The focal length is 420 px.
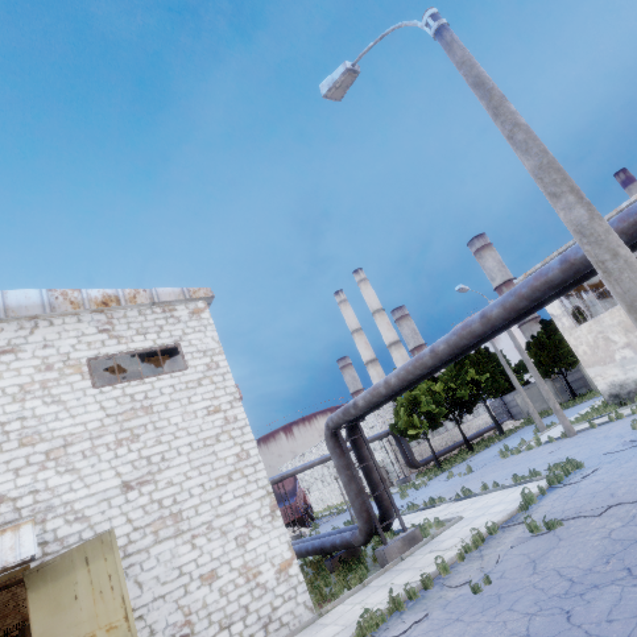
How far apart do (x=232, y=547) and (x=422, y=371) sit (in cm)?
755

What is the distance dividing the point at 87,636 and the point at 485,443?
38502 millimetres

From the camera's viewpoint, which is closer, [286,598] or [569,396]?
[286,598]

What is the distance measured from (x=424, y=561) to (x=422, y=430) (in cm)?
2598

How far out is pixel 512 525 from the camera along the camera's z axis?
11.9 meters

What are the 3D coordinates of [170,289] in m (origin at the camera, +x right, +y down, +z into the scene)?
(-5.30, -1.02, 15.44)

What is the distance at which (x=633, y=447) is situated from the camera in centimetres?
1456

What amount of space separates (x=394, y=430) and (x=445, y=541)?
27032 mm

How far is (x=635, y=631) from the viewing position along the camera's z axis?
536 centimetres

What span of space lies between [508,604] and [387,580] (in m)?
5.75

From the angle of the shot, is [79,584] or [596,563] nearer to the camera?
[596,563]

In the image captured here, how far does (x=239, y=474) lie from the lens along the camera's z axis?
13.5m

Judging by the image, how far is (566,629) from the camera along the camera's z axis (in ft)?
20.0

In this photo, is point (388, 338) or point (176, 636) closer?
point (176, 636)

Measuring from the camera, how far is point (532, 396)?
49.1m

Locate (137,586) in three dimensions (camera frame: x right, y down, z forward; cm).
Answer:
(-461, 689, 1099)

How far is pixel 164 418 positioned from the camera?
1337 centimetres

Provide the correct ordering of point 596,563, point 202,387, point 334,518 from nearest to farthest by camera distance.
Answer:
point 596,563
point 202,387
point 334,518

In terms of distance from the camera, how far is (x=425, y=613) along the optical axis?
347 inches

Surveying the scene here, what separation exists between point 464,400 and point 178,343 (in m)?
33.3

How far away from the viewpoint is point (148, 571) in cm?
1124

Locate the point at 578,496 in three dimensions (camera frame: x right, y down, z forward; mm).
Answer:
(7603, 5217, 12025)

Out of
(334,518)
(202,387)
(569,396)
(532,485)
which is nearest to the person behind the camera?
(202,387)
